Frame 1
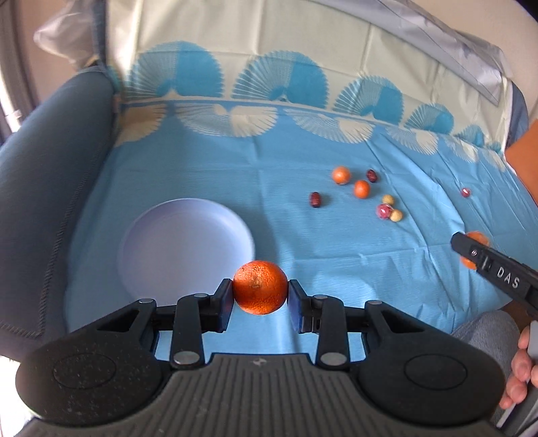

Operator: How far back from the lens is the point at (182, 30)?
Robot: 17.9in.
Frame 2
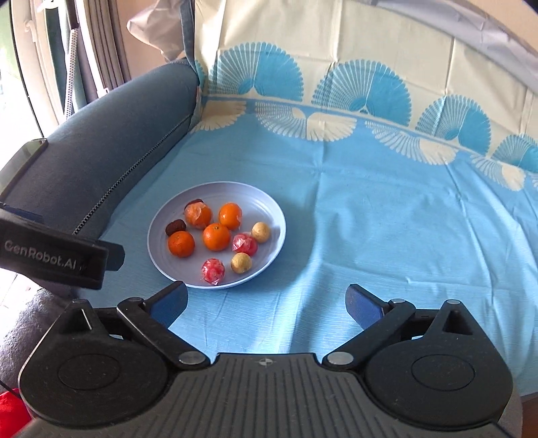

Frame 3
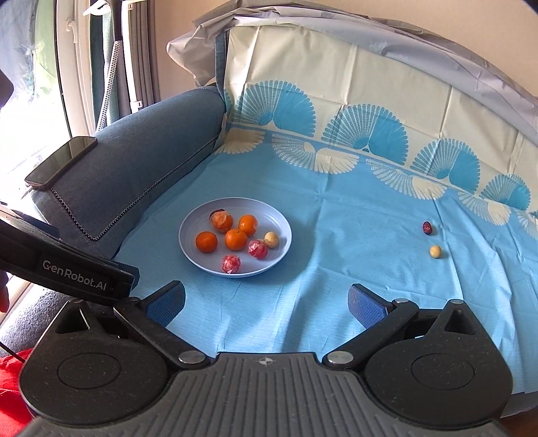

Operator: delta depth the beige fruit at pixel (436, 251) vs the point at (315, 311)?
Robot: 3.3in.
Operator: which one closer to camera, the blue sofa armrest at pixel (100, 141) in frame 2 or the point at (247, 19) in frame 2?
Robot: The blue sofa armrest at pixel (100, 141) in frame 2.
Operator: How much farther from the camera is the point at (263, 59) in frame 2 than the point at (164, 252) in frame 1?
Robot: 8.0in.
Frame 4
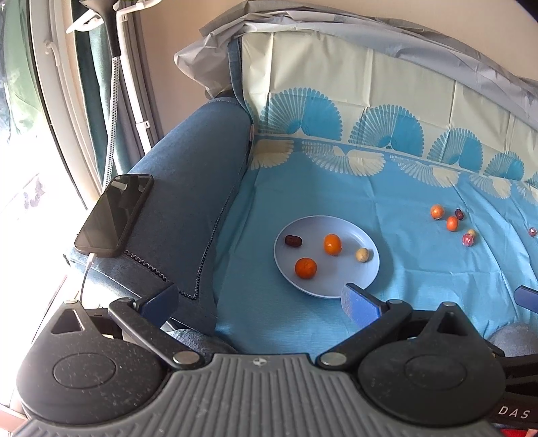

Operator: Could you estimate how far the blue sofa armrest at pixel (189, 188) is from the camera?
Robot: 16.0in.
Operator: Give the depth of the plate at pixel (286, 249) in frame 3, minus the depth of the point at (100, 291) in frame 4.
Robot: 5.1in.
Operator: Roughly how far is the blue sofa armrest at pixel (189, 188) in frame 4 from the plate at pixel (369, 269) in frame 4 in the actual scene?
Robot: 13.8in.
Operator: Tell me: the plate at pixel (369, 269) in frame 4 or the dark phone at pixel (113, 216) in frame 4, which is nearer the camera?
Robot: The dark phone.
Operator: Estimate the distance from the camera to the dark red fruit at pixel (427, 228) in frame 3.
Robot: 19.4in.
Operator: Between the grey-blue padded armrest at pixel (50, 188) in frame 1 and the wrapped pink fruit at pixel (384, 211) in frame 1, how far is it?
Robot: 23.5in.
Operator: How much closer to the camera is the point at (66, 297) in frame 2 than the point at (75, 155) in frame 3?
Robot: 3.4in.
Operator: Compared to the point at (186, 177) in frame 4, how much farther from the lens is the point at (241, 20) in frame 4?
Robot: 6.1in.
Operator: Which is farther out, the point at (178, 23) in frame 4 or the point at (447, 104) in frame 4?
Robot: The point at (178, 23) in frame 4.
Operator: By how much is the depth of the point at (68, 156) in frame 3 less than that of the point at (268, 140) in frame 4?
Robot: 16.5in.
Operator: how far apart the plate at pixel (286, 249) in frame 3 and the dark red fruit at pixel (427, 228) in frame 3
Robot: 13.5in.
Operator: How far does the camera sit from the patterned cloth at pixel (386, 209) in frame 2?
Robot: 15.8in.
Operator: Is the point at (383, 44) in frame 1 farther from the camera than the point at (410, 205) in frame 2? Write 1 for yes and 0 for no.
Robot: 1
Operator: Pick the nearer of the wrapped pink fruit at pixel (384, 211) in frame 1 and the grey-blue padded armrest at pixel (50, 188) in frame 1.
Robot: The grey-blue padded armrest.
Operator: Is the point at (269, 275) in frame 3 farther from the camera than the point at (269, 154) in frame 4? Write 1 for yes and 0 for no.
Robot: 0
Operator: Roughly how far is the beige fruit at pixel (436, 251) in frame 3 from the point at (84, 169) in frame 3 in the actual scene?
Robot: 27.2in.
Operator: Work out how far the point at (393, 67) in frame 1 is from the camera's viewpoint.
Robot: 23.2in.
